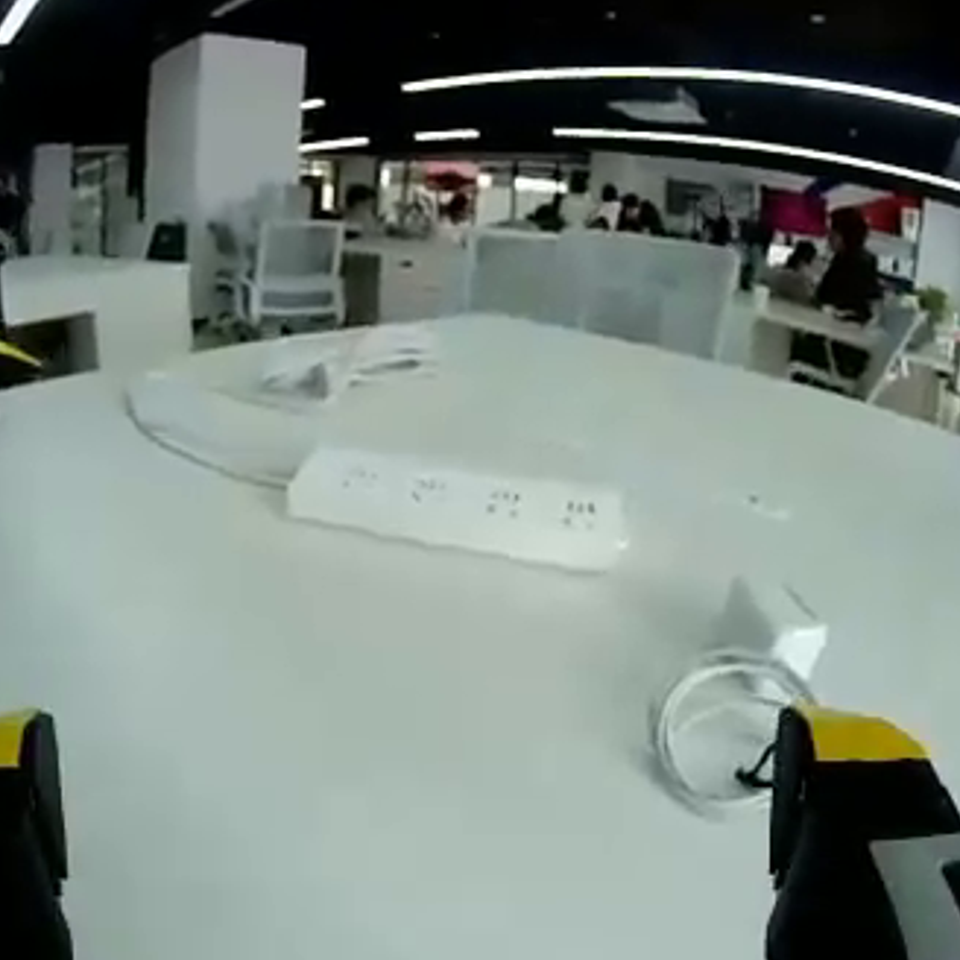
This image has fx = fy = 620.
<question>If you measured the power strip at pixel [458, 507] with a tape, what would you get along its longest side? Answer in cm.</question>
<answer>~20.5 centimeters.</answer>
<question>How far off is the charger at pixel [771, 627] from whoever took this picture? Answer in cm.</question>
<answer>~23.5 centimeters.</answer>
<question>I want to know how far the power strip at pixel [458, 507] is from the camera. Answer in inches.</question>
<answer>~13.8 inches.</answer>
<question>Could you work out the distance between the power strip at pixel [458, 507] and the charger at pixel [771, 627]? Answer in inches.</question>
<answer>~7.2 inches.</answer>
